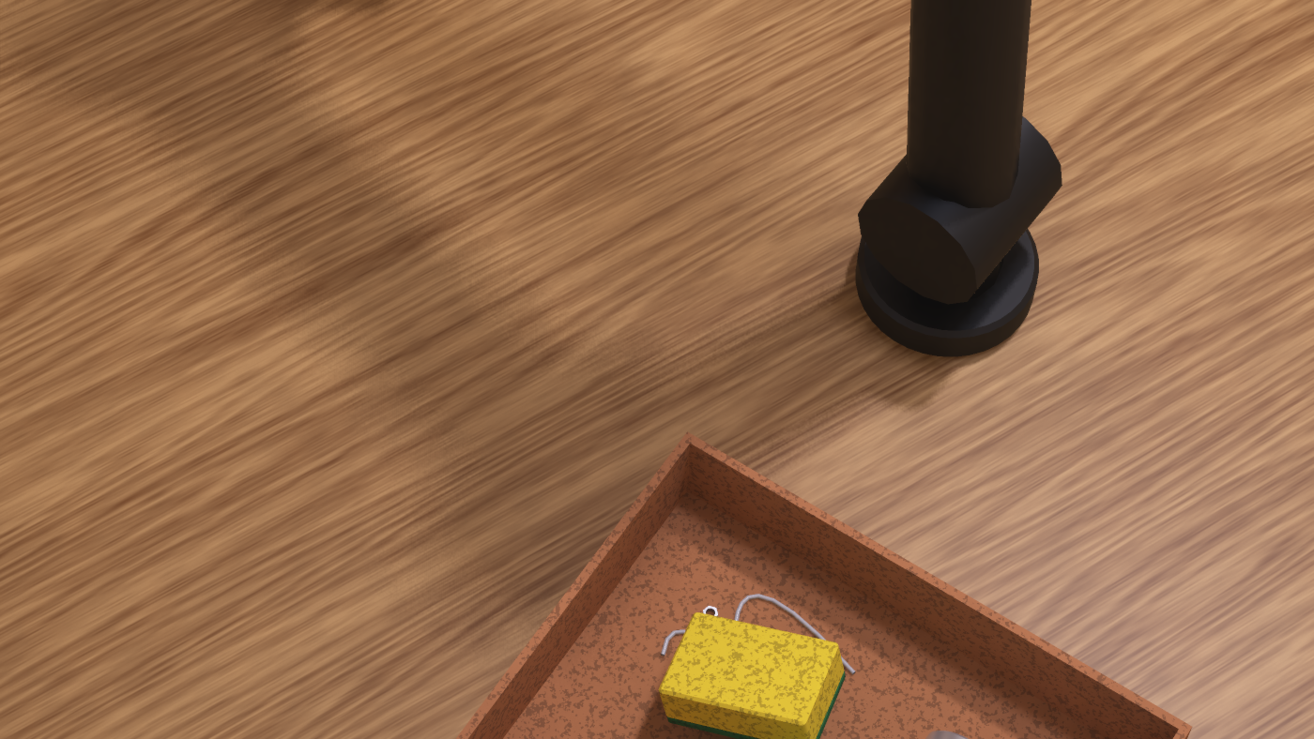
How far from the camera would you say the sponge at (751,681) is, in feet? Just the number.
6.6
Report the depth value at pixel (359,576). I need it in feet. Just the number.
7.0
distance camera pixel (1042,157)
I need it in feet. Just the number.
7.1
